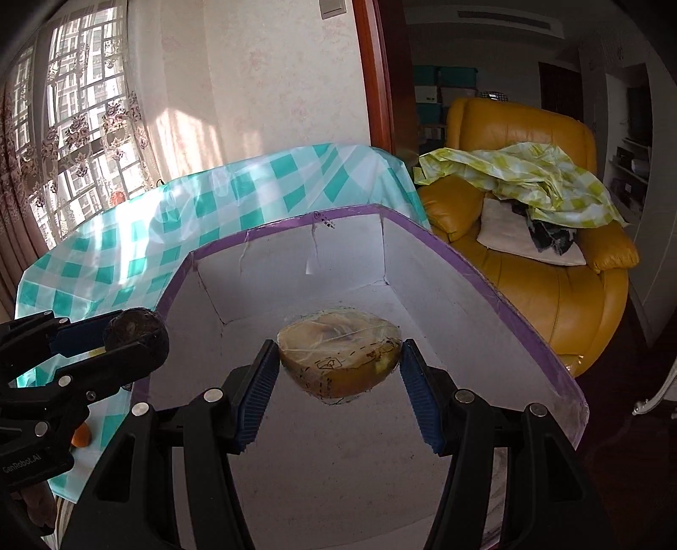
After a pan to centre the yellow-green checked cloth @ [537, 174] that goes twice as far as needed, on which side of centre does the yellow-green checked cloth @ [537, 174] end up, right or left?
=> left
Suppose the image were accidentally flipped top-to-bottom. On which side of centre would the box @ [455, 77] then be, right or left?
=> right
